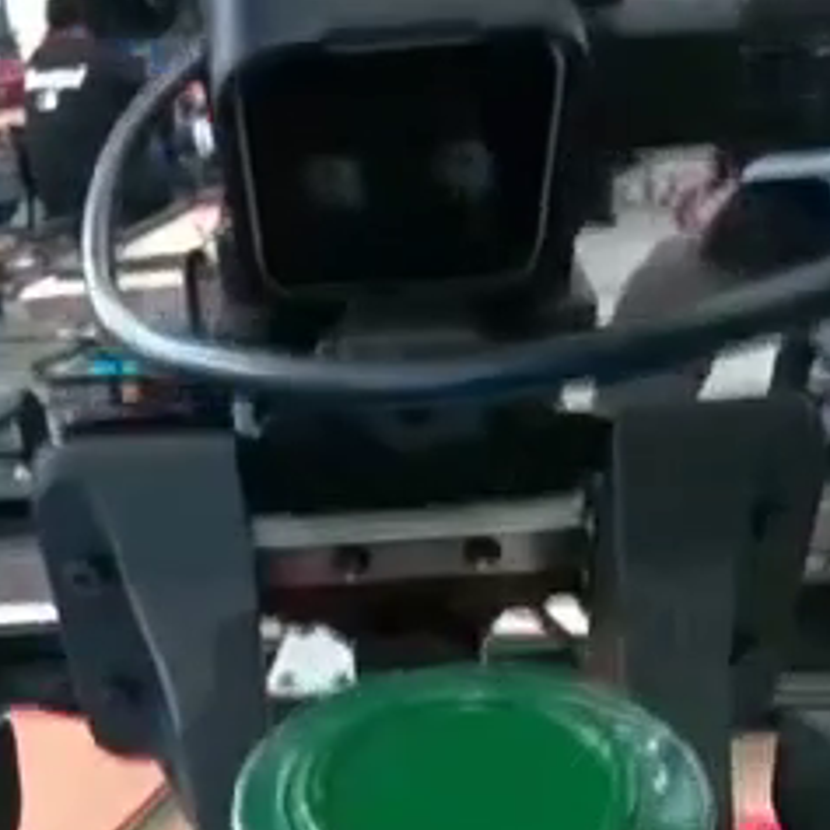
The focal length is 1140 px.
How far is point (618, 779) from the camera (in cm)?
10.4
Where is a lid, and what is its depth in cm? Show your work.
Location: (474, 803)
Opposite edges: (236, 814), (709, 814)
Size in pixels = 709 - 236 = 473 px
True size ~ 4.3 cm
Distance from the camera = focal length * true size / size in pixels = 1140 * 4.3 / 473 = 10.4 cm
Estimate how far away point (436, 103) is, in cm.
15.2
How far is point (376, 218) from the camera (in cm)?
16.4
